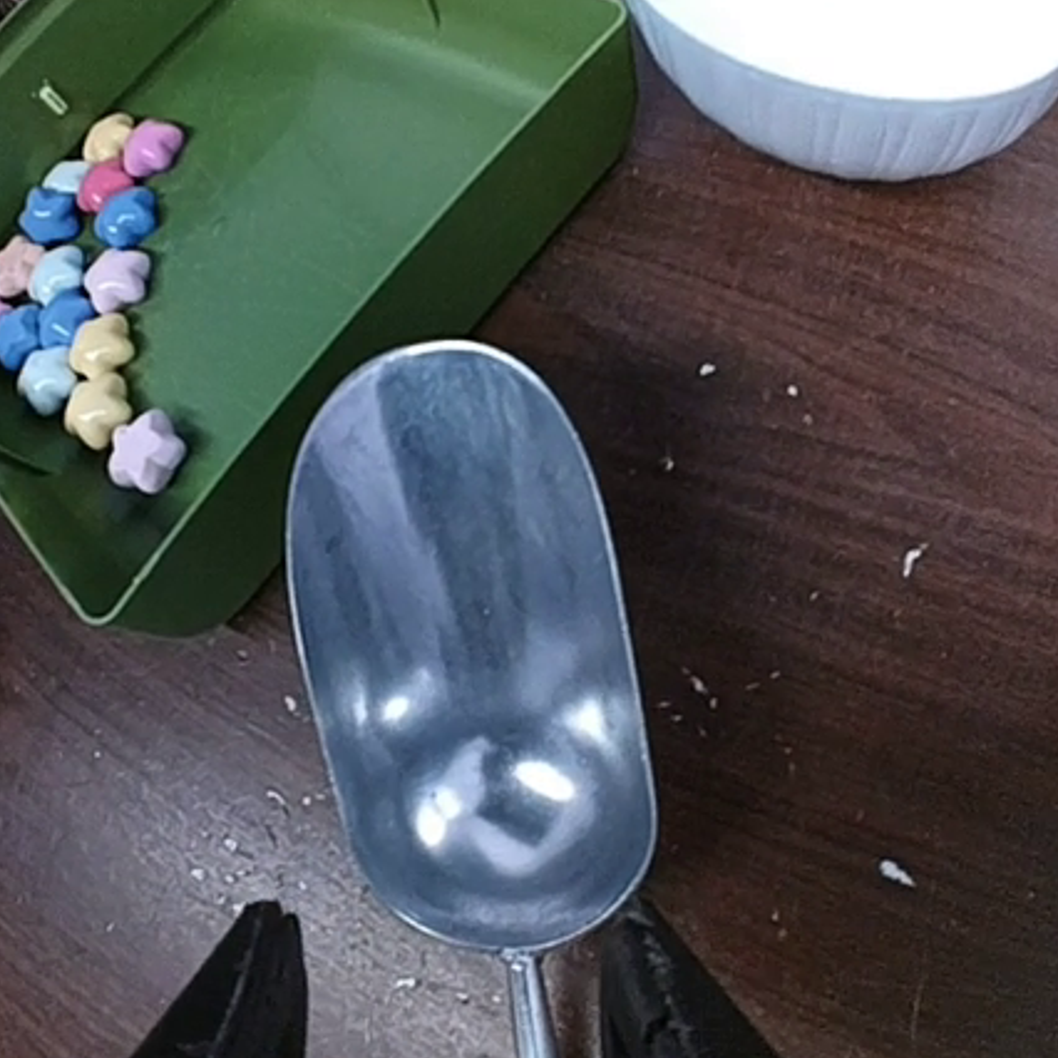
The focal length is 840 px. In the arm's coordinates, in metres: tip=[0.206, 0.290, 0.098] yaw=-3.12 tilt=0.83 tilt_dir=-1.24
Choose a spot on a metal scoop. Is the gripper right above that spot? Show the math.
Metal scoop: at (458, 612)
Spot straight below the gripper: (554, 886)
Offset right in the picture ≈ -0.010 m
Offset up in the picture ≈ 0.050 m
Picture right, in the arm's axes = (cos(yaw), sin(yaw)) = (cos(-3.12), sin(-3.12)) = (-1.000, -0.022)
Picture up, in the arm's axes = (-sin(yaw), cos(yaw)) = (0.022, -1.000)
Move = offset right × picture right + offset up × picture up = -0.010 × (-1.000, -0.022) + 0.050 × (0.022, -1.000) = (0.011, -0.050) m
Target = tip + move = (0.206, 0.290) + (0.011, -0.050) = (0.217, 0.240) m
Distance to move = √(0.011² + (-0.050)²) = 0.051 m
Lined up (within 0.02 m)? 0.051 ≥ 0.02, so no
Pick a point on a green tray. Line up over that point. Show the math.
Green tray: at (403, 108)
Spot straight below the gripper: (554, 886)
Offset right in the picture ≈ -0.035 m
Offset up in the picture ≈ 0.222 m
Picture right, in the arm's axes = (cos(yaw), sin(yaw)) = (cos(-3.12), sin(-3.12)) = (-1.000, -0.022)
Picture up, in the arm's axes = (-sin(yaw), cos(yaw)) = (0.022, -1.000)
Move = offset right × picture right + offset up × picture up = -0.035 × (-1.000, -0.022) + 0.222 × (0.022, -1.000) = (0.040, -0.221) m
Target = tip + move = (0.206, 0.290) + (0.040, -0.221) = (0.246, 0.069) m
Distance to move = √(0.040² + (-0.221)²) = 0.225 m
Lined up to begin with (within 0.02 m)? 0.225 ≥ 0.02, so no
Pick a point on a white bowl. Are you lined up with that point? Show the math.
White bowl: at (865, 36)
Spot straight below the gripper: (554, 886)
Offset right in the picture ≈ 0.087 m
Offset up in the picture ≈ 0.153 m
Picture right, in the arm's axes = (cos(yaw), sin(yaw)) = (cos(-3.12), sin(-3.12)) = (-1.000, -0.022)
Picture up, in the arm's axes = (-sin(yaw), cos(yaw)) = (0.022, -1.000)
Move = offset right × picture right + offset up × picture up = 0.087 × (-1.000, -0.022) + 0.153 × (0.022, -1.000) = (-0.084, -0.155) m
Target = tip + move = (0.206, 0.290) + (-0.084, -0.155) = (0.122, 0.135) m
Distance to move = √((-0.084)² + (-0.155)²) = 0.176 m
Lined up (within 0.02 m)? 0.176 ≥ 0.02, so no
